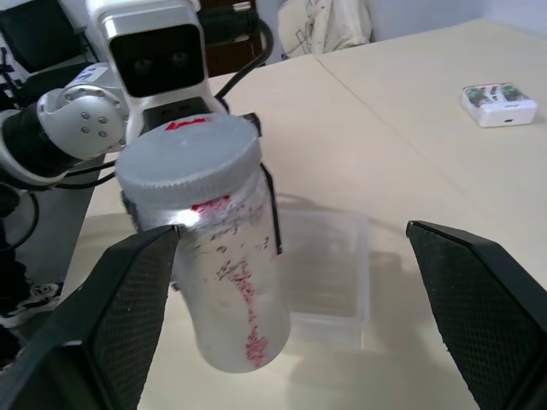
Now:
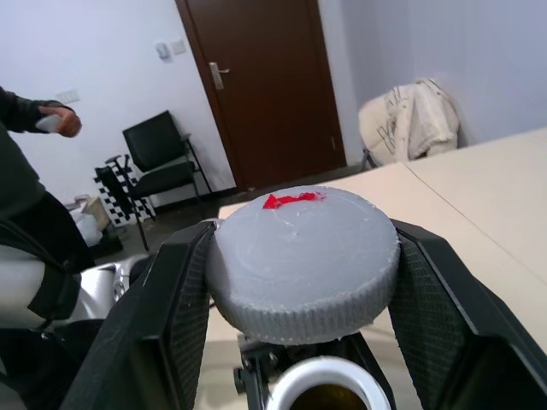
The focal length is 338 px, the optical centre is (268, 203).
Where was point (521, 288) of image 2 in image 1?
[398, 154]
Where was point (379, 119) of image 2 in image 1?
[298, 20]
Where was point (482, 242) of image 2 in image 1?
[373, 120]
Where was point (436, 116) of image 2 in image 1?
[351, 18]
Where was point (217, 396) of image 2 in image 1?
hidden
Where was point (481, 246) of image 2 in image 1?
[372, 123]
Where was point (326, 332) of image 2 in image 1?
on the gripper
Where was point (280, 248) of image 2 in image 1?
moved
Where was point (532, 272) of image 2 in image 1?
[408, 142]
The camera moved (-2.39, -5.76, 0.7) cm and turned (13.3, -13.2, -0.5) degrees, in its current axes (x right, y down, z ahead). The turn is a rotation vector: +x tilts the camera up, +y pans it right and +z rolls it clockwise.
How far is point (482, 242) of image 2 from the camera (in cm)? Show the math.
In image 1: (373, 120)
Lens distortion: small
Without the rotation = (373, 120) rotated by (-13.3, 13.2, 0.5) degrees = (462, 197)
Shift in y = 197 - 242 = -45 px
Pixels from centre = 197 - 203 = -6 px
Depth = (focal length × move down - pixels from centre × move ahead) / shift = (338 × (-5.76) - (-6) × 0.7) / (-45) = (-1946.88 - (-4.2)) / (-45) = -1942.68 / (-45) = 43.2 cm
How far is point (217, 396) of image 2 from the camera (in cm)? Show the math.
In image 1: hidden, so can't triangulate
Depth ≈ 33.0 cm
